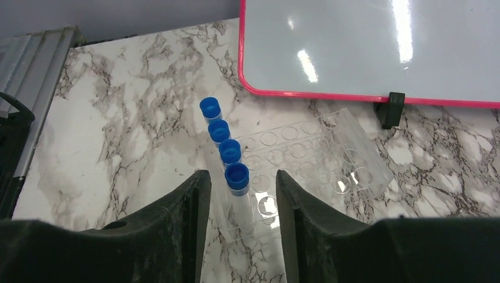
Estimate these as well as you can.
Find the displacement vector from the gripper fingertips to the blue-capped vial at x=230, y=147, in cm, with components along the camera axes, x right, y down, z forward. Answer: [-0.7, -1.6, 0.3]
